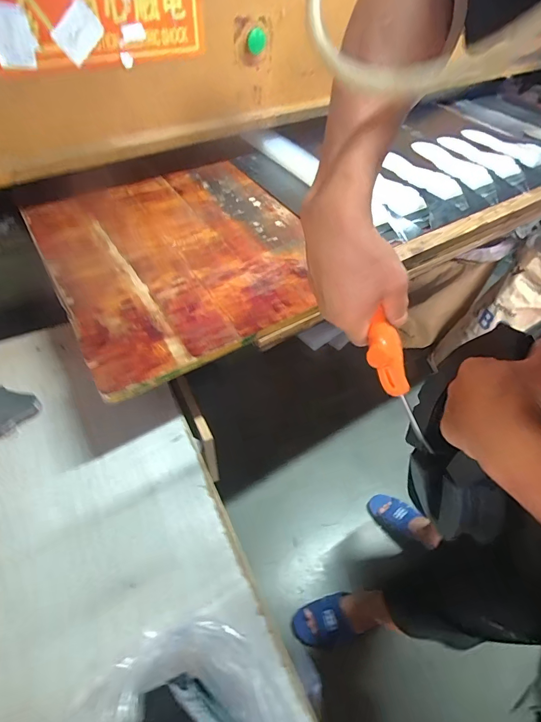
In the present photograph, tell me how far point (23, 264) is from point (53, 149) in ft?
0.757

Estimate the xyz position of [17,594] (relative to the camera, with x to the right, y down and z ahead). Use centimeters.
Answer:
(-30.0, 27.7, 43.0)

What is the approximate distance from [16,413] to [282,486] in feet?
2.877

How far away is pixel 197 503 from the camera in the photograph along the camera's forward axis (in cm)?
49.9

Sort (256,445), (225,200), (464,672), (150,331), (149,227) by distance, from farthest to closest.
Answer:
(256,445)
(464,672)
(225,200)
(149,227)
(150,331)

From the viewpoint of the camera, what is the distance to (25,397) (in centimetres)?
57.3

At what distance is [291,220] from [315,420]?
991 mm

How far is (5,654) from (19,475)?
20.5 centimetres

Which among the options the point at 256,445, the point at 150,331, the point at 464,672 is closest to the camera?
the point at 150,331

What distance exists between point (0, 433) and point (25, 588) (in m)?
0.224

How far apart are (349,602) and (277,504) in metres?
0.336

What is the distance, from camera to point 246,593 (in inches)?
17.32

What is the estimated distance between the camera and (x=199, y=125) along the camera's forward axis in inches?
30.43

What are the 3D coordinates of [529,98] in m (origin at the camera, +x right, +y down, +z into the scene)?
(0.945, -0.958, 1.360)

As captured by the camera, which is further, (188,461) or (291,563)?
(291,563)

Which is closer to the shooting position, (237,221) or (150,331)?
(150,331)

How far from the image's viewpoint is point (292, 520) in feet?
3.927

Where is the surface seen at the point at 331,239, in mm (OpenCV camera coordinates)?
(49, -98, 297)

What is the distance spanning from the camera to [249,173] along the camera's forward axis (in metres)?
0.850

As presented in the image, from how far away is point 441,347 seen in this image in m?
1.489

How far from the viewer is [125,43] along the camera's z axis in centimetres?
61.6

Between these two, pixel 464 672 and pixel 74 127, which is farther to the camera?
pixel 464 672

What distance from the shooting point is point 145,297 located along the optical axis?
1.843 ft
